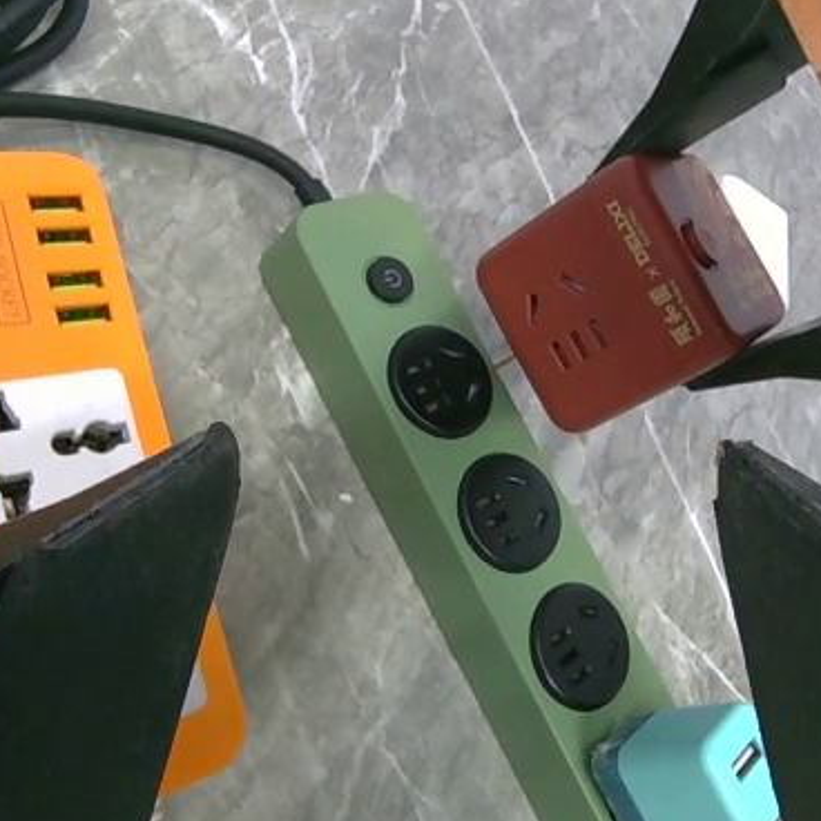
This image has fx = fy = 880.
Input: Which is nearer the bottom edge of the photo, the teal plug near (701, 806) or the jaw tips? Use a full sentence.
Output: The teal plug near (701, 806) is closer to the bottom edge than the jaw tips.
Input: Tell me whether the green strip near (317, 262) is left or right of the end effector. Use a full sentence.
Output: To bring the tool in line with the green strip near (317, 262), nudge it left.
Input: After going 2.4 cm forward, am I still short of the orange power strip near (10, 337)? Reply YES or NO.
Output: YES
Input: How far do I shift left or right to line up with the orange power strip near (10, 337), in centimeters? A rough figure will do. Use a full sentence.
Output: Relative to the jaws, the side-to-side position of the orange power strip near (10, 337) is 11 cm left.
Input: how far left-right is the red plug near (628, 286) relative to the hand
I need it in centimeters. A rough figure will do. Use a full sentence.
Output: The horizontal offset in the image from the tool tip to the red plug near (628, 286) is 3 cm right.
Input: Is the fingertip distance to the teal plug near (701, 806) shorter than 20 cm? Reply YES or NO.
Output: YES
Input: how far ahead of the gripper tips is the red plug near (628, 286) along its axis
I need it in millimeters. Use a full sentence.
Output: Along the tool axis, the red plug near (628, 286) sits beyond the tool tip by 69 mm.
